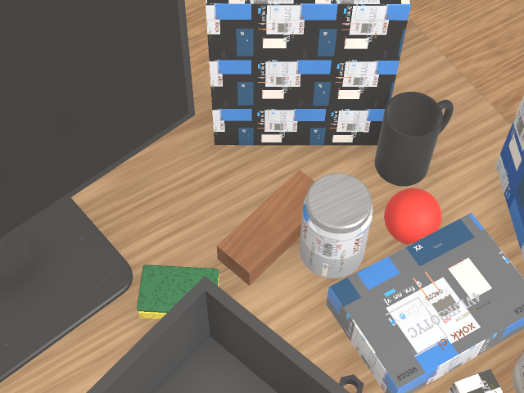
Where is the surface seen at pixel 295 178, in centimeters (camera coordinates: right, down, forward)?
(4.0, -2.1, 109.0)

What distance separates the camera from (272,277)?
1.057 meters

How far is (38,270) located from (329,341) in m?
0.343

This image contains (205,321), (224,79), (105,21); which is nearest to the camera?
(105,21)

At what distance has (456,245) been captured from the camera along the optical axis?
3.374ft

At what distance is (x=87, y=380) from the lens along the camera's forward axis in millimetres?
990

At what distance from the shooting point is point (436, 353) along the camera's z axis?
3.148 ft

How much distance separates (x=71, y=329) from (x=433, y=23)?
1459 mm

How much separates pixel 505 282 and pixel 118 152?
0.449m

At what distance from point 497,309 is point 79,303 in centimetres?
46.4

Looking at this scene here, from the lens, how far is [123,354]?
3.301ft

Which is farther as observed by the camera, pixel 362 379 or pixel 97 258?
pixel 97 258

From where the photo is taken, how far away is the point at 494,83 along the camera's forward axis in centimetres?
210.7

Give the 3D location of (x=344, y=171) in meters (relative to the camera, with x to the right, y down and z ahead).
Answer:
(0.103, -0.031, 1.136)

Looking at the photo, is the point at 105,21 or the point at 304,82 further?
the point at 304,82

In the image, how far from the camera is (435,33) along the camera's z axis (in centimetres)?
218.6

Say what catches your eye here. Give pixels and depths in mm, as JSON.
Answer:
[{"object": "block", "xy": [266, 231], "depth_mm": 1052}, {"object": "jar", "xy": [335, 225], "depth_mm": 958}]

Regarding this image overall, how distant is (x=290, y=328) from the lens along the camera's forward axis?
102.4 cm
